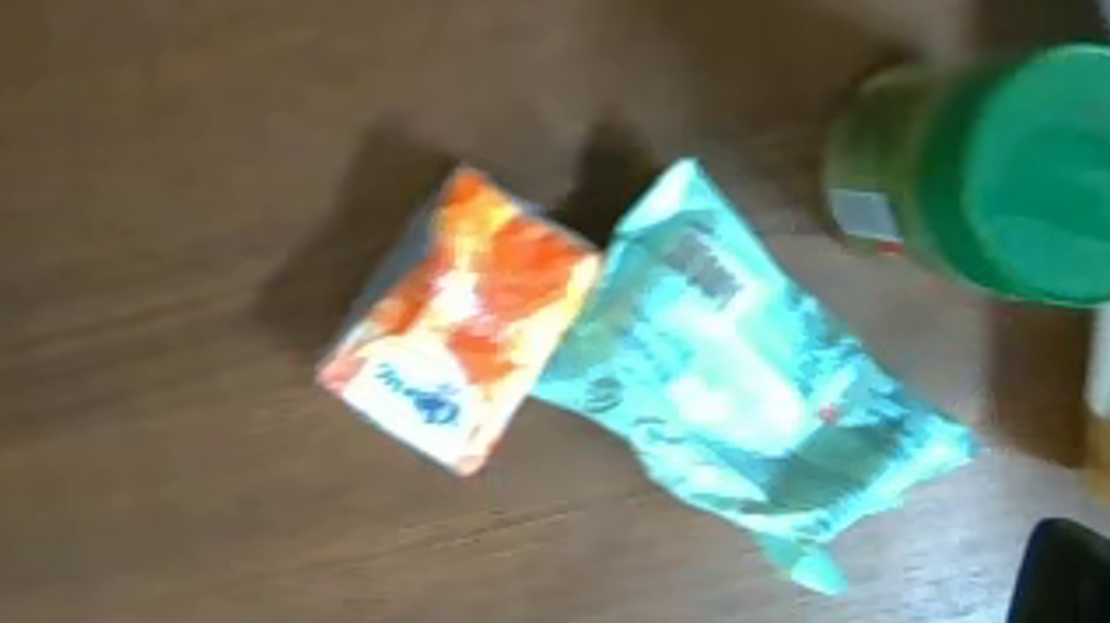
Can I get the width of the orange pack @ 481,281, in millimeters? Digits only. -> 56
